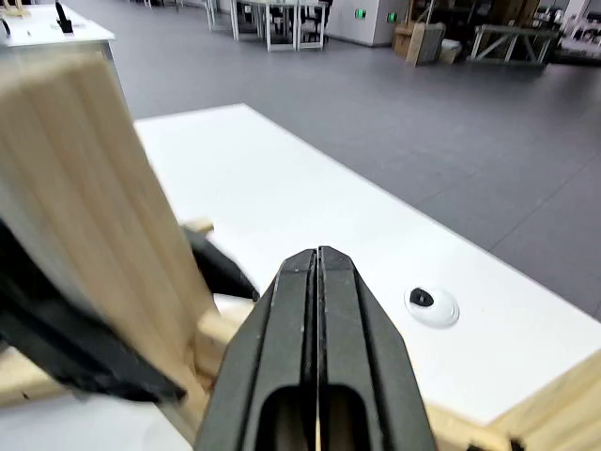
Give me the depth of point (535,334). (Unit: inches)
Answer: ~11.5 in.
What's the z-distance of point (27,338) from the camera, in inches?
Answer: ~3.3 in.
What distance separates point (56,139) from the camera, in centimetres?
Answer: ~6.4 cm.
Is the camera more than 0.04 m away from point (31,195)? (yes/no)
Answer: Yes.
